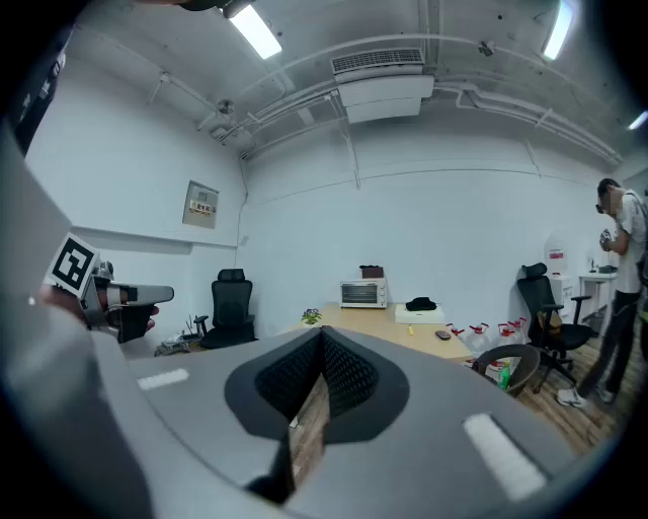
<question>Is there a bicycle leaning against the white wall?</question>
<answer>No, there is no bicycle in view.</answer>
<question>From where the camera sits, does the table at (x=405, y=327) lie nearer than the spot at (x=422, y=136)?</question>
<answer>yep</answer>
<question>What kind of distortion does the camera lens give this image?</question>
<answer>The image has a wide fisheye look, with curved lines and dark corners.</answer>
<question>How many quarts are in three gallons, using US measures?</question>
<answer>12 quarts</answer>
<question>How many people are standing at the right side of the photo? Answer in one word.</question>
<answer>One</answer>
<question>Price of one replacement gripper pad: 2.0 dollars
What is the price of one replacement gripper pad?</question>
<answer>2.0 dollars</answer>
